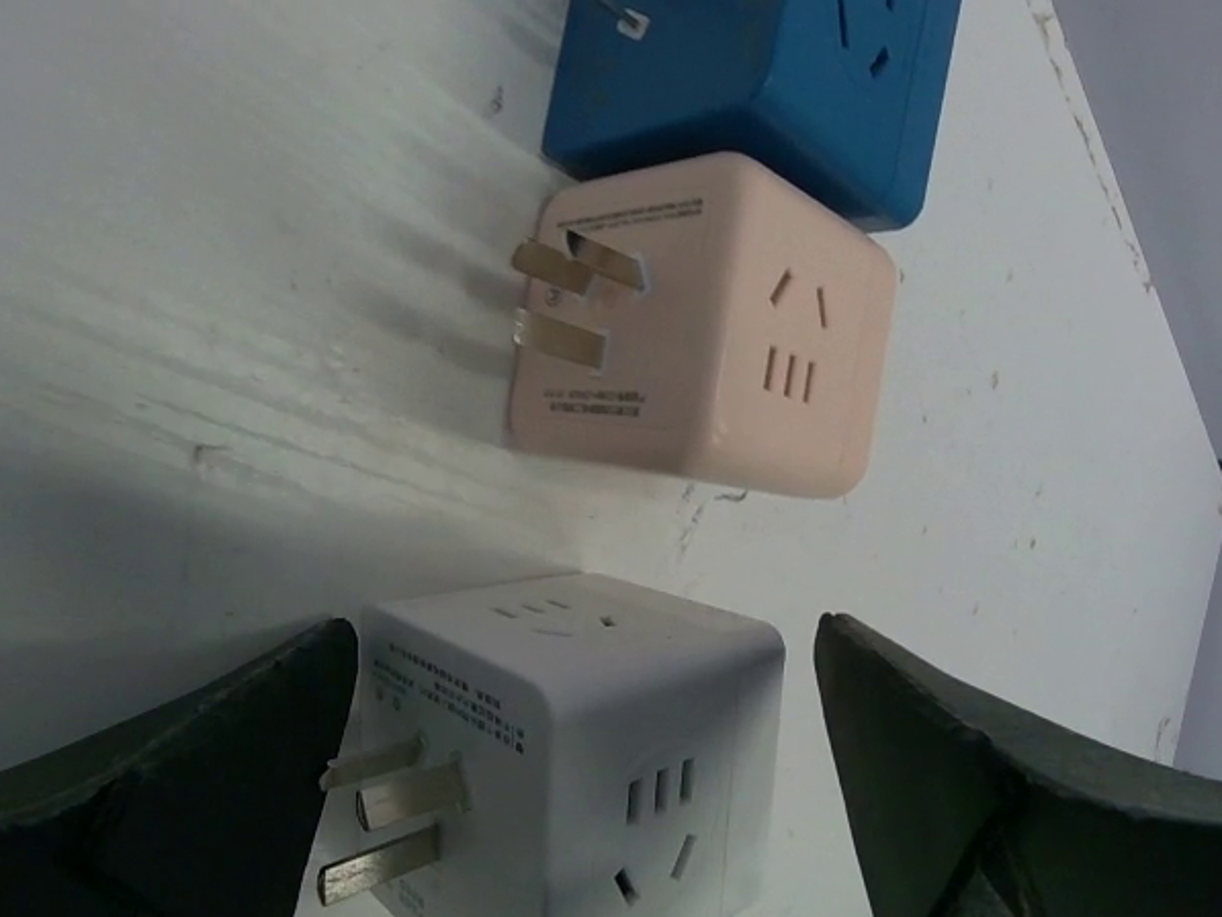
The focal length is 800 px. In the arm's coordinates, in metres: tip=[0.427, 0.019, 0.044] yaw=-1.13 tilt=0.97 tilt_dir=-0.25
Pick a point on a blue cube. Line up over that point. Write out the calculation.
Blue cube: at (825, 89)
Spot straight below the gripper: (587, 627)
Offset right in the image ≈ 0.034 m
Offset up in the image ≈ 0.097 m
Image right, in the arm's axes = (cos(yaw), sin(yaw)) = (cos(-1.13), sin(-1.13)) = (0.427, -0.904)
Image up, in the arm's axes = (-sin(yaw), cos(yaw)) = (0.904, 0.427)
Move = offset right × image right + offset up × image up = 0.034 × (0.427, -0.904) + 0.097 × (0.904, 0.427) = (0.102, 0.011) m
New position = tip + move = (0.427, 0.019) + (0.102, 0.011) = (0.529, 0.030) m
Length of the move = √(0.102² + 0.011²) = 0.103 m
Lined up already (within 0.02 m)? 0.103 ≥ 0.02, so no
